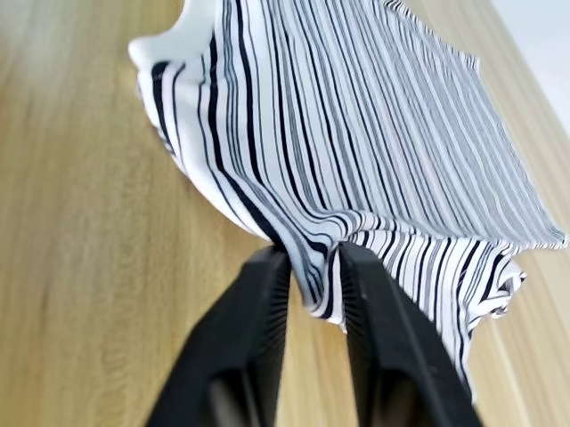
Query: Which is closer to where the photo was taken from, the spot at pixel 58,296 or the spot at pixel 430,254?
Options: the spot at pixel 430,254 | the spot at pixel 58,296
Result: the spot at pixel 58,296
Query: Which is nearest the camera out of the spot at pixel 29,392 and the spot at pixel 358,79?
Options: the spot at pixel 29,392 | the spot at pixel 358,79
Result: the spot at pixel 29,392
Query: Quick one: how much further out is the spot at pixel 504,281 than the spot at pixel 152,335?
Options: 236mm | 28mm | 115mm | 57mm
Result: 115mm
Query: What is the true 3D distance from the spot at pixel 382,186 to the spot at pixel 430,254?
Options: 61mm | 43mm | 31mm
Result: 61mm
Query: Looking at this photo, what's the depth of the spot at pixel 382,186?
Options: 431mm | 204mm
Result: 204mm
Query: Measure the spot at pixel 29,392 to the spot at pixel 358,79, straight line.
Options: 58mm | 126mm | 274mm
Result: 274mm
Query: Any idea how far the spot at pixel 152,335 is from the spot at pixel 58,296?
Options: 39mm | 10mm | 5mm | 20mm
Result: 39mm
